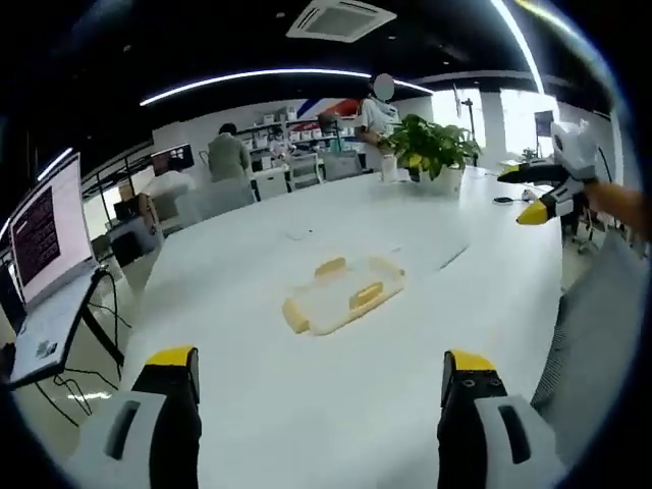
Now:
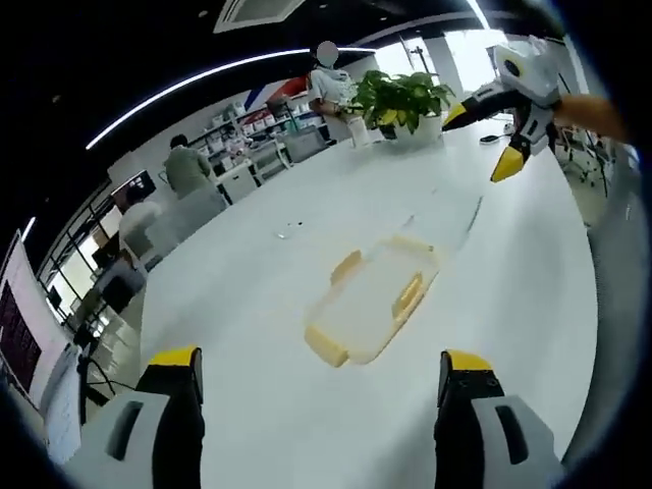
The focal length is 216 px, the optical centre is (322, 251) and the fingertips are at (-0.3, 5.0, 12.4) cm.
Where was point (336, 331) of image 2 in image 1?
[305, 308]
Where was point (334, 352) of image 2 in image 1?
[297, 320]
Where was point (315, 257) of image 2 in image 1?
[312, 257]
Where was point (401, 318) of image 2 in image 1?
[357, 311]
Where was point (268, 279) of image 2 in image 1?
[269, 264]
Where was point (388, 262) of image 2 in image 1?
[365, 274]
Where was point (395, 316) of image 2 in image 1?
[352, 308]
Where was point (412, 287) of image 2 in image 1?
[370, 290]
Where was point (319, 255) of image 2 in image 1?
[315, 257]
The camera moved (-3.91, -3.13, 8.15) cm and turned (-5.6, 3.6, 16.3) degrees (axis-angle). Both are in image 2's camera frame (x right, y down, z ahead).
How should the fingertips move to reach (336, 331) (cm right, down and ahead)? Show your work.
Match in image 1: (305, 308)
Lens distortion: small
With the camera's turn undone = (305, 308) rotated by (5.6, -3.6, -16.3) degrees = (305, 291)
Shift in y = 291 - 331 = -40 px
Pixels from centre = 291 - 251 = 40 px
Depth = (focal length * move down - pixels from centre * move ahead) / shift = (216 * (-3.13) - 40 * 8.15) / (-40) = (-676.08 - 326) / (-40) = -1002.08 / (-40) = 25.1 cm
Right of the camera ~ 1.7 cm
Down from the camera ~ 9.7 cm
From the fingertips = (right, down, depth) - fingertips = (1.7, 9.7, 25.1) - (-0.3, 5.0, 12.4) = (2.0, 4.7, 12.7) cm
Between the fingers? no
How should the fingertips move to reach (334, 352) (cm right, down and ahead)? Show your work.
Match in image 1: (297, 320)
Lens distortion: too large to triangulate
Depth ~ 21.7 cm
Right of the camera ~ 1.3 cm
Down from the camera ~ 11.0 cm
From the fingertips = (right, down, depth) - fingertips = (1.3, 11.0, 21.7) - (-0.3, 5.0, 12.4) = (1.6, 6.0, 9.3) cm
Between the fingers? no
